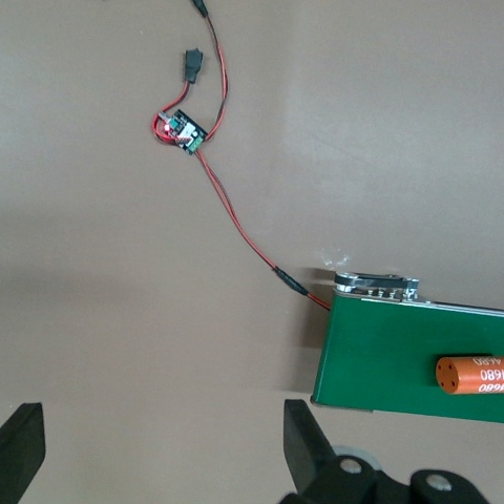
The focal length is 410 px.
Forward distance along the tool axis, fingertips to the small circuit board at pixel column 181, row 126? 36.5 centimetres.
